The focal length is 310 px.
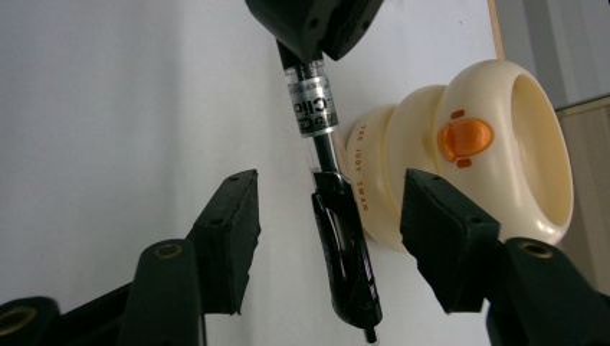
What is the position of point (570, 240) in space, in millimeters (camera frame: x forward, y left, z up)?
(1163, -1001, -249)

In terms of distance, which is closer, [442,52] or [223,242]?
[223,242]

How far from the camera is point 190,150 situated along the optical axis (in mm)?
148

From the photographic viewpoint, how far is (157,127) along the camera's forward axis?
0.462 ft

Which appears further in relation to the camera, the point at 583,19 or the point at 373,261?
the point at 583,19

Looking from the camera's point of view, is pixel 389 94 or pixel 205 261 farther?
pixel 389 94

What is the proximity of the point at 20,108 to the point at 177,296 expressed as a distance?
11.0 centimetres

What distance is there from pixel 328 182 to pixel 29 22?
0.431ft

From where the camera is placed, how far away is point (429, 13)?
0.33m

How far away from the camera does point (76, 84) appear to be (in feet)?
0.41

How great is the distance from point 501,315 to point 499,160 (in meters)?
0.09

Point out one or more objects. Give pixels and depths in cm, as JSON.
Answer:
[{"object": "pen", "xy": [338, 238], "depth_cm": 9.1}, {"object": "orange duck beak", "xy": [463, 137], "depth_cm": 13.3}]

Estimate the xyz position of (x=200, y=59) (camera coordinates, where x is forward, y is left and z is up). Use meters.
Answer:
(0.159, 0.053, 0.058)

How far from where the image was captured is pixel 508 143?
0.13m

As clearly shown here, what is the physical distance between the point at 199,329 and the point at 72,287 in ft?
0.31

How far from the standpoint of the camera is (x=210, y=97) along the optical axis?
15.9cm

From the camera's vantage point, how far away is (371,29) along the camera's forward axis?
256mm

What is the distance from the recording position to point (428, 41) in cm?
31.1
